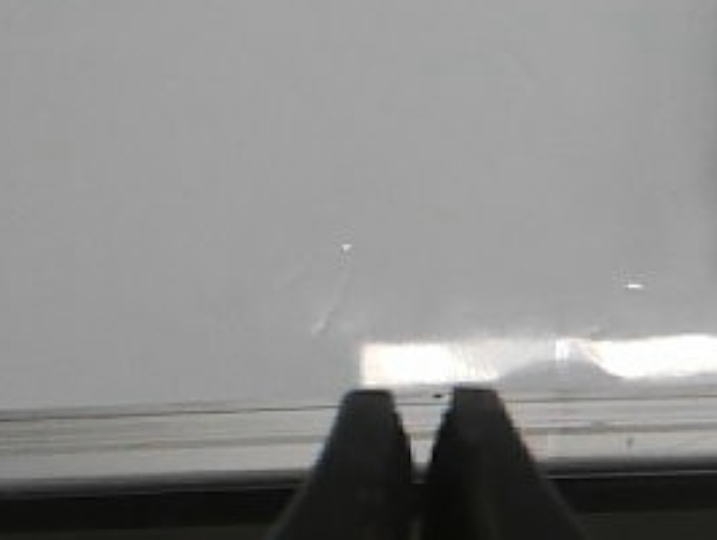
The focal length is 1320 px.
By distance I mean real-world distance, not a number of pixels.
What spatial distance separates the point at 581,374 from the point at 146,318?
114 mm

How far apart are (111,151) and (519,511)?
273 mm

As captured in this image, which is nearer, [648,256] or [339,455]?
[339,455]

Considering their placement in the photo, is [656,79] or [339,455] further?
[656,79]

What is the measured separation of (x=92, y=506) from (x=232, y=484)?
0.034 m

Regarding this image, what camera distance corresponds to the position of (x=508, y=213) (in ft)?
1.166

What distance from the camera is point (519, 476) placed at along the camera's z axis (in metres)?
0.099

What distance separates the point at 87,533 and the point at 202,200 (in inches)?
3.39

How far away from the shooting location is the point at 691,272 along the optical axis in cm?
35.6

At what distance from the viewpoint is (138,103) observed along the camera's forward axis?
1.157ft

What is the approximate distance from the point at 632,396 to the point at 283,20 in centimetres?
13.7

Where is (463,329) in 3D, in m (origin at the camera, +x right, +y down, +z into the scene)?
(0.028, 0.015, 0.351)

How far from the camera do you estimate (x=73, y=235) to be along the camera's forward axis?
34.8 centimetres

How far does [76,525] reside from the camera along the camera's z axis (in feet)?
1.111

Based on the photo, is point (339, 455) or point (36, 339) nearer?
point (339, 455)

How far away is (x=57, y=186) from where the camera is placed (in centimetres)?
34.9

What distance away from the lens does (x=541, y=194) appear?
35.6 cm

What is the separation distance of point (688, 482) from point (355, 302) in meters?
0.098

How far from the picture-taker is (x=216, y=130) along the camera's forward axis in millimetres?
353

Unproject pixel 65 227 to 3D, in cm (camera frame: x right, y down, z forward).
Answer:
(-7.6, -1.1, 34.8)

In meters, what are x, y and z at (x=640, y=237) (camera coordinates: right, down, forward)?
(0.076, -0.009, 0.356)
